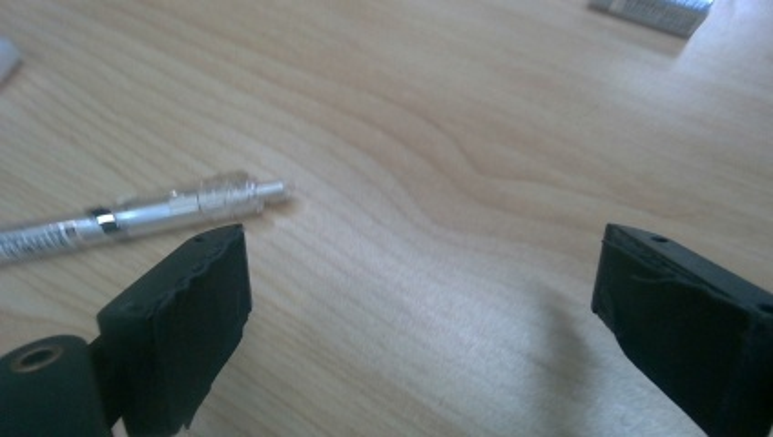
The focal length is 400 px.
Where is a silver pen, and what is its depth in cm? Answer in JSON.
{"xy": [228, 195], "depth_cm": 12.6}
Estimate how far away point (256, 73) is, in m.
0.17
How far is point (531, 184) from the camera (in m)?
0.13
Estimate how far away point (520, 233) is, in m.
0.12
